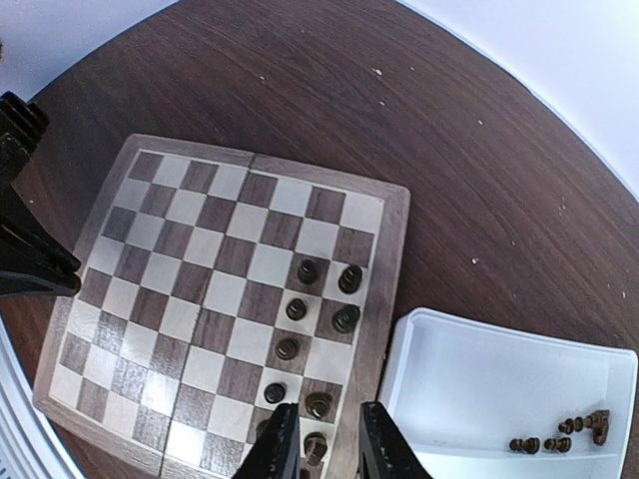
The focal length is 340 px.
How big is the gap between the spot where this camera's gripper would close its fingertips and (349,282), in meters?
0.165

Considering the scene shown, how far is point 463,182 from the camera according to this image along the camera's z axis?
331 mm

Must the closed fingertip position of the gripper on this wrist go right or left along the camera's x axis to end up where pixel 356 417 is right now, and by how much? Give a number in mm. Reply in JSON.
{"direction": "right", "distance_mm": 22}

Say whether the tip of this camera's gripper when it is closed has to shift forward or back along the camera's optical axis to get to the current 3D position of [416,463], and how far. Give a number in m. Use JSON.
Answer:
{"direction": "back", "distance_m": 0.032}

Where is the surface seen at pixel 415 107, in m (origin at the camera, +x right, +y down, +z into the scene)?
(0.106, -0.150, 0.365)

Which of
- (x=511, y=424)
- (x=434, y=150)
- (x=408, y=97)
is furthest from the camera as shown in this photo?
(x=408, y=97)

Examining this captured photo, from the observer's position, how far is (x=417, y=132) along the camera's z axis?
0.350 meters

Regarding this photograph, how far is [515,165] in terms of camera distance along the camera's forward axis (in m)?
0.346

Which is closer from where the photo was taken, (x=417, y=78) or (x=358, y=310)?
(x=358, y=310)

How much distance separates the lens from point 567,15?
0.299 m

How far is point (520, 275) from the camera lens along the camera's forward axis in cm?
29.7

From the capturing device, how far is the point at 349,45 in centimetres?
40.2

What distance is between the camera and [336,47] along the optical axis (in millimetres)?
397

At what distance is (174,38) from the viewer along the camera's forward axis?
0.398 meters

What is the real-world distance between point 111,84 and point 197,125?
0.172 metres

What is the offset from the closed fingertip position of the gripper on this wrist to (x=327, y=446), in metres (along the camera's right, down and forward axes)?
(0.001, 0.098, 0.122)

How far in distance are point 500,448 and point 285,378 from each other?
0.669 ft

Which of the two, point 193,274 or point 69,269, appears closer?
point 69,269

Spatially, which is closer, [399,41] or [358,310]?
[358,310]

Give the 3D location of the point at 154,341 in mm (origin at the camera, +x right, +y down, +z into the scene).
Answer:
(-132, 82, 233)

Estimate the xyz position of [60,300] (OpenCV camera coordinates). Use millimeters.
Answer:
(-237, 57, 236)

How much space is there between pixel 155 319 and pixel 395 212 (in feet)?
0.714

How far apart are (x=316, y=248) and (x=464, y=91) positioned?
11.65 inches

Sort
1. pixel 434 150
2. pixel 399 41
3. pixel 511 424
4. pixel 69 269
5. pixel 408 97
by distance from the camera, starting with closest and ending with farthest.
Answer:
pixel 69 269 → pixel 511 424 → pixel 434 150 → pixel 408 97 → pixel 399 41

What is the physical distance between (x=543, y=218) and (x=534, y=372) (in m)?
0.169

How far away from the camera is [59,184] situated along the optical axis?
11.99 inches

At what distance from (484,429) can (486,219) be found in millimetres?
203
